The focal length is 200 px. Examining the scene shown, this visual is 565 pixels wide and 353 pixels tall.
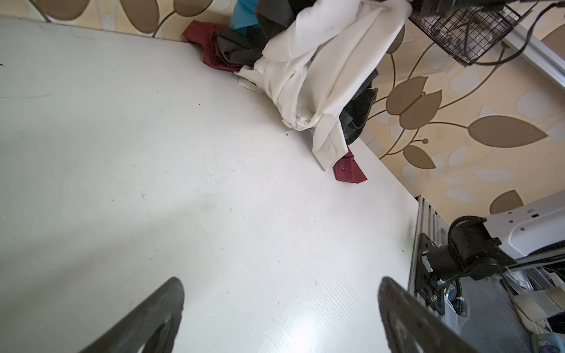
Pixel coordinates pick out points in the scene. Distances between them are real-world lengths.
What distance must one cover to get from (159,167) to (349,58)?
356mm

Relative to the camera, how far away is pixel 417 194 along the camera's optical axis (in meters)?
0.716

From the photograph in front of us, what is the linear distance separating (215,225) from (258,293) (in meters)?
0.097

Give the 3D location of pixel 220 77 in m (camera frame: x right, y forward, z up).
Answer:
(-0.145, 0.466, 0.216)

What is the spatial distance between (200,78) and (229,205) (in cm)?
29.2

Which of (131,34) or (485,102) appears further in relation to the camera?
(485,102)

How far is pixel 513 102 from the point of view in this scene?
1.702 feet

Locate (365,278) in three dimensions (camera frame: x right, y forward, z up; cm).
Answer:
(14.7, 34.9, -17.0)

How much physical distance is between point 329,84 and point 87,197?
15.52 inches

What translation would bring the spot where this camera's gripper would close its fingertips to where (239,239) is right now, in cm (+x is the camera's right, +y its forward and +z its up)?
(-5.7, 17.8, -3.1)

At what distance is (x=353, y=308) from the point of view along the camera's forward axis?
0.993 feet

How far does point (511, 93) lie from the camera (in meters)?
0.516

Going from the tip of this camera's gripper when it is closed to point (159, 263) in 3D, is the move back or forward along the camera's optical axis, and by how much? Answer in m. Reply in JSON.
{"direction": "forward", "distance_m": 0.117}

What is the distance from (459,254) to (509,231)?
0.090 meters

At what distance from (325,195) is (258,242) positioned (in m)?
0.194

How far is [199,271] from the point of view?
0.225 metres

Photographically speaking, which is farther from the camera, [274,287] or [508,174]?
[508,174]

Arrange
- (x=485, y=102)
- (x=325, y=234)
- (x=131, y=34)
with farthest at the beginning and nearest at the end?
(x=485, y=102) > (x=131, y=34) > (x=325, y=234)

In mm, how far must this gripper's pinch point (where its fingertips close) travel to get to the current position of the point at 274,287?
186

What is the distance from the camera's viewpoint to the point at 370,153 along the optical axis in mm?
678

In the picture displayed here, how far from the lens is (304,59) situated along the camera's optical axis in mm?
376

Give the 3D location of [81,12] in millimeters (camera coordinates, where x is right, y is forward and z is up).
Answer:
(-340, 334, 259)

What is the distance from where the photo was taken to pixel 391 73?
2.130ft

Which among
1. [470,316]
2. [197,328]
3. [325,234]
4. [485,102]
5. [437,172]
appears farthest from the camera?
[437,172]

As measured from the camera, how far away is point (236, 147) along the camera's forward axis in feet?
1.203

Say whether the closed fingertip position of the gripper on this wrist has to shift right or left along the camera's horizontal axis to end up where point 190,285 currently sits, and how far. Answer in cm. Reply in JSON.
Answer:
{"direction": "left", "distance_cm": 9.8}

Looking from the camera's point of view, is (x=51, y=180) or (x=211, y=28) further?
(x=211, y=28)
